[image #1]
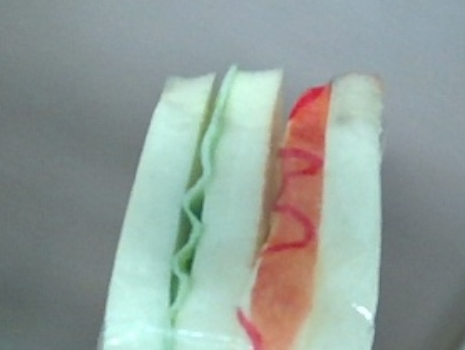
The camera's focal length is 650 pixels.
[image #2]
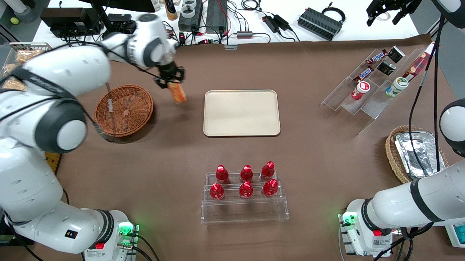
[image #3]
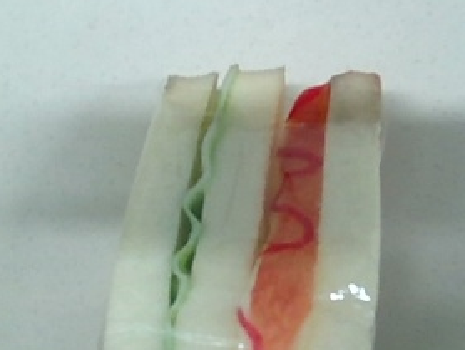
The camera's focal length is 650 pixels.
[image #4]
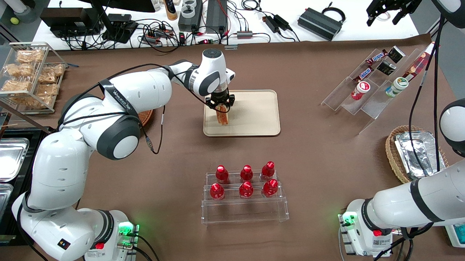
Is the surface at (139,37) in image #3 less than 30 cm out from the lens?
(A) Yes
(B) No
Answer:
(A) Yes
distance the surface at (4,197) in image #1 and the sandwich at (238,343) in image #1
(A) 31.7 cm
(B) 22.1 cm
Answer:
(B) 22.1 cm
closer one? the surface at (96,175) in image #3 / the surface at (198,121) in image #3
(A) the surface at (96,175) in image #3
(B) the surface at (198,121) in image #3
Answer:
(B) the surface at (198,121) in image #3
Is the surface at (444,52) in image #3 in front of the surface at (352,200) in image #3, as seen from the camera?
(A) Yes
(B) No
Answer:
(B) No
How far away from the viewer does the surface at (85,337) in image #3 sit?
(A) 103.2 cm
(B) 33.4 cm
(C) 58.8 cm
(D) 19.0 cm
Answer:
(D) 19.0 cm
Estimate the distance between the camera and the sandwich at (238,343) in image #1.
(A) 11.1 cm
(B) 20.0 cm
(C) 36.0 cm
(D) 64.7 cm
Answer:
(A) 11.1 cm
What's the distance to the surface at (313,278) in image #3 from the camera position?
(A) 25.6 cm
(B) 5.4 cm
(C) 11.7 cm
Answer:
(C) 11.7 cm
